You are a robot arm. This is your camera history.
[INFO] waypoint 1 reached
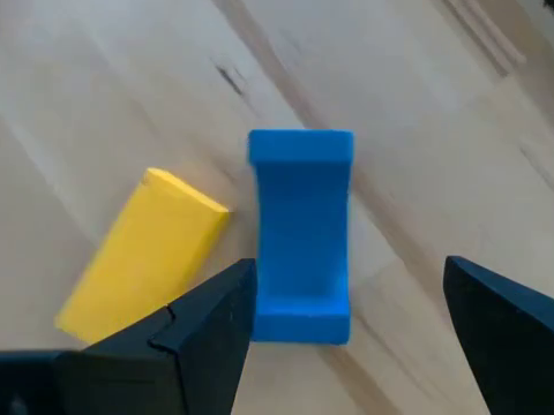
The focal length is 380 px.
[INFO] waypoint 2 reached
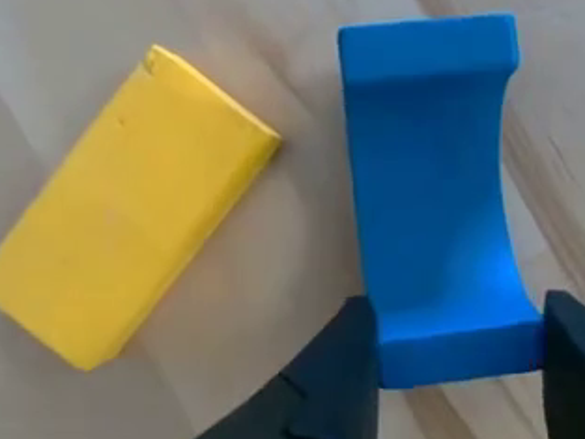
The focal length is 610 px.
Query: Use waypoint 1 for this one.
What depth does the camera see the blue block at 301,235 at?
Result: 11.9 cm.
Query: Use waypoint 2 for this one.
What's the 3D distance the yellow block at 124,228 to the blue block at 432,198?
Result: 6.0 cm.
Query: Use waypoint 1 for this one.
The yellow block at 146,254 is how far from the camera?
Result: 12.8 cm.
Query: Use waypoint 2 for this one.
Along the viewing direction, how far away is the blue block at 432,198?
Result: 10.3 cm.
